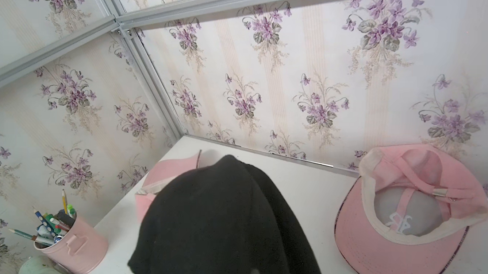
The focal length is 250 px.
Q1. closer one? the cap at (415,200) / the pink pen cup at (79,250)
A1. the cap

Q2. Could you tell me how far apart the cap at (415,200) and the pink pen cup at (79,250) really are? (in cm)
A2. 69.5 cm

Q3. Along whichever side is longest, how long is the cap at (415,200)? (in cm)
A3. 26.5 cm

